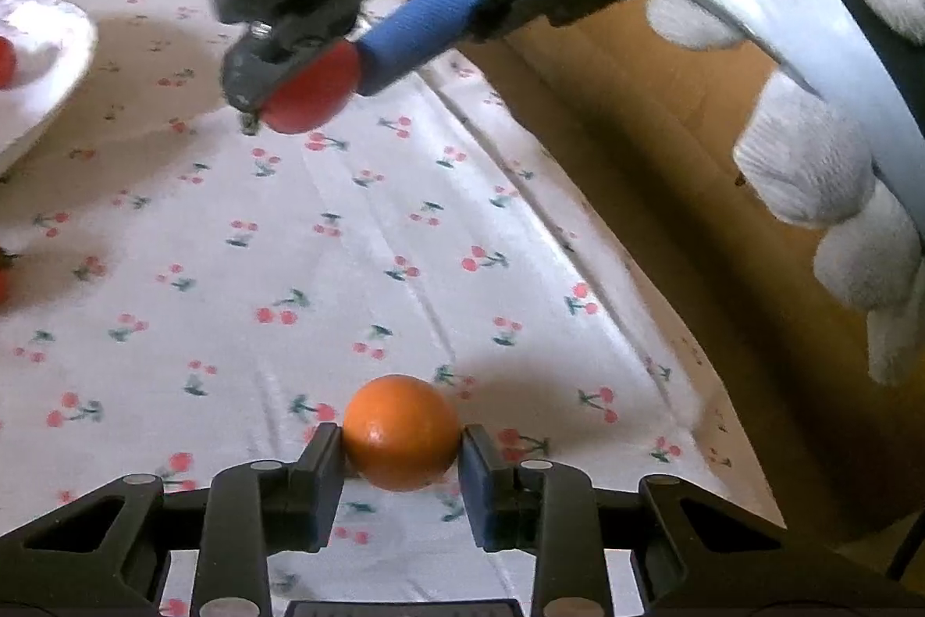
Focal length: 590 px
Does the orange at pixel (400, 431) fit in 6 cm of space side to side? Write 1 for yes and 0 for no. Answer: 1
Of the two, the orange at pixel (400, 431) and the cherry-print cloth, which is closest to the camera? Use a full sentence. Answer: In this photo, of the orange at pixel (400, 431) and the cherry-print cloth, the one closer to the camera is the orange.
